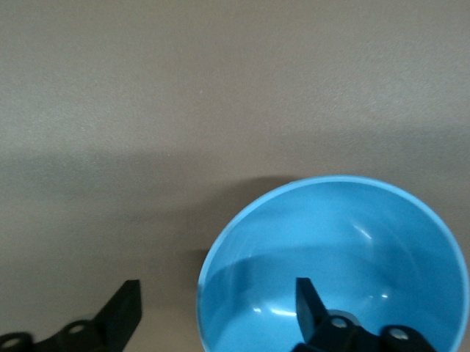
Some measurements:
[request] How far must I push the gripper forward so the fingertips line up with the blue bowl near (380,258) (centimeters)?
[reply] 0.8 centimeters
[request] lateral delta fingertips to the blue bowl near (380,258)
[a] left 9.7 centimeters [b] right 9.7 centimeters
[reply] [b]
